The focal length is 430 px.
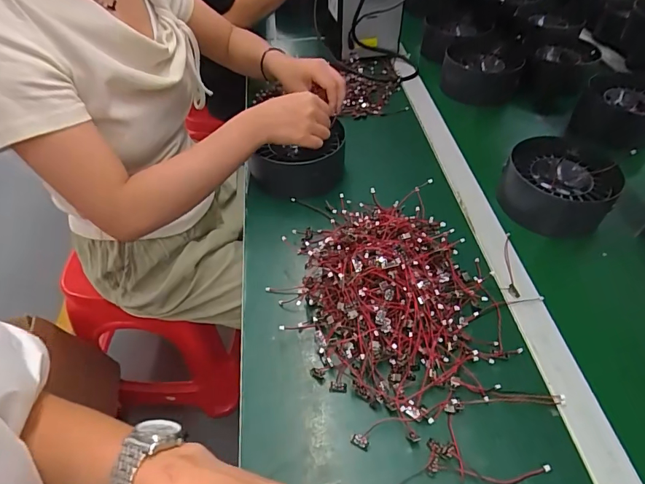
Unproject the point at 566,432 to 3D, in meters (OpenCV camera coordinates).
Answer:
(0.224, 0.175, 0.390)

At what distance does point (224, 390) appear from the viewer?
1.077m

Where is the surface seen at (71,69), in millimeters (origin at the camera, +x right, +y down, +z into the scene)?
(-276, -189, 468)

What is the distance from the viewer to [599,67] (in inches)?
34.20

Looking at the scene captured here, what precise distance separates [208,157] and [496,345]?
394mm

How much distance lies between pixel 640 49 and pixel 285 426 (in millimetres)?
1114

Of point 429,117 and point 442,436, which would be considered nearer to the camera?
point 442,436

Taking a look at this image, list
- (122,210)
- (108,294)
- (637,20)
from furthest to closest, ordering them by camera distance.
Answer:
1. (637,20)
2. (108,294)
3. (122,210)

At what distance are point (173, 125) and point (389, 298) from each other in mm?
422

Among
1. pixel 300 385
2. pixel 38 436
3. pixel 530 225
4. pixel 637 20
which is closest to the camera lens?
pixel 38 436

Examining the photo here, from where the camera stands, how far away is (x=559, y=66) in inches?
33.95

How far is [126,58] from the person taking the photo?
1.788ft

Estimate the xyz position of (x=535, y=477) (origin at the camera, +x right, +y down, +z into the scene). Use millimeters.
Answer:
(181, 200, 363)

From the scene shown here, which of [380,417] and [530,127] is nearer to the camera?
[380,417]

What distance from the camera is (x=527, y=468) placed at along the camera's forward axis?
36.7 cm

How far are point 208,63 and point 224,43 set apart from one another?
5.5cm

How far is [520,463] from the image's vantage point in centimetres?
36.9

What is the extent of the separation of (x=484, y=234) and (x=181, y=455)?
1.526 feet

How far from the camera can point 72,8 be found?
48.0 centimetres

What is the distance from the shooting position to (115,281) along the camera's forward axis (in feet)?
2.339

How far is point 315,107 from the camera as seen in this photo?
21.74 inches

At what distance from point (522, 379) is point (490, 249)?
0.211 meters

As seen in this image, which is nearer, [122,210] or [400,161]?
[122,210]
